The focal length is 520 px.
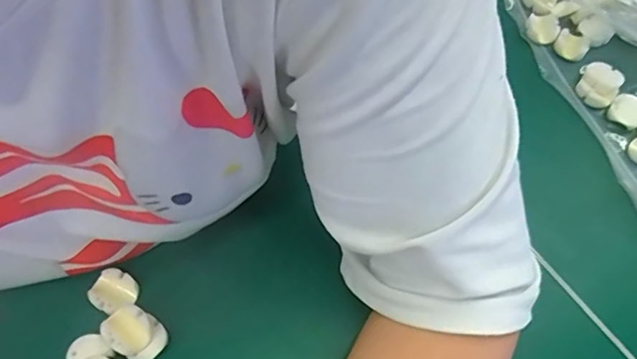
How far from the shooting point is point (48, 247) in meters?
0.295

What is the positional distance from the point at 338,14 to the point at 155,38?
6.4 centimetres

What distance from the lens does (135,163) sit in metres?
0.225

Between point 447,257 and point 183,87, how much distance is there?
0.131 m

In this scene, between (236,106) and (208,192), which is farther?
(208,192)

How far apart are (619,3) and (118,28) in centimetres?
39.6

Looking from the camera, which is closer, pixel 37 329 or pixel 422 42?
pixel 422 42

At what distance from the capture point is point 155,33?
0.571ft

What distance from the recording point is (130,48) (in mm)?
178

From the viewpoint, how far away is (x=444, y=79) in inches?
7.34

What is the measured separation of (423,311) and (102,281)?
0.639 ft

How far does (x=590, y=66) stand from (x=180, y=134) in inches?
13.21

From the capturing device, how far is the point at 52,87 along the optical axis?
18.8 centimetres

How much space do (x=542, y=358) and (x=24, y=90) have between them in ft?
1.113

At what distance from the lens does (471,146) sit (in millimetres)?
209

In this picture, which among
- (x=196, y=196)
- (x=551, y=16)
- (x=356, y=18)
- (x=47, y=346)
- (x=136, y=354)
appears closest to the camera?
(x=356, y=18)

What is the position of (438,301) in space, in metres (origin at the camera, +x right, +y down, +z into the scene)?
(0.058, 0.059, 0.251)

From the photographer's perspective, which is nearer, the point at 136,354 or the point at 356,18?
the point at 356,18

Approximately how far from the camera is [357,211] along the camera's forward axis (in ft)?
0.754

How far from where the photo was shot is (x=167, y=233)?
0.299 m

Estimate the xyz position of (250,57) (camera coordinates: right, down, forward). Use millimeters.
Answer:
(-23, -42, 179)

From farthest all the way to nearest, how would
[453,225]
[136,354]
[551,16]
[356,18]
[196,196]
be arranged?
1. [551,16]
2. [136,354]
3. [196,196]
4. [453,225]
5. [356,18]

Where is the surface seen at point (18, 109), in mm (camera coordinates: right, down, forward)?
(-114, -26, 196)
